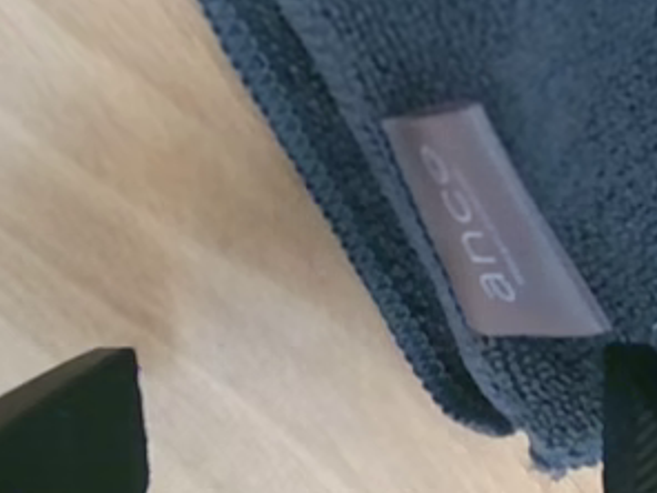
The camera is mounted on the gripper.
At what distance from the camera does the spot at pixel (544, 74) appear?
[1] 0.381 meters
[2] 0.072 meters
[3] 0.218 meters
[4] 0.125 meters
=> 4
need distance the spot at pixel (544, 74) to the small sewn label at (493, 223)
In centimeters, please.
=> 2.4 centimeters
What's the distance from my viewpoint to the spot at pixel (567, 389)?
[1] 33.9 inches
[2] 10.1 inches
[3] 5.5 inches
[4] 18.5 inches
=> 3
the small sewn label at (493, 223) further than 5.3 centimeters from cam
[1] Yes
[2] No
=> 1
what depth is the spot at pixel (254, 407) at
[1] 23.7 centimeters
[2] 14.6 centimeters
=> 2
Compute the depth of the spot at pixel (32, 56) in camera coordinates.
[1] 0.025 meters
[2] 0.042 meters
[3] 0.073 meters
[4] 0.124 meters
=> 4
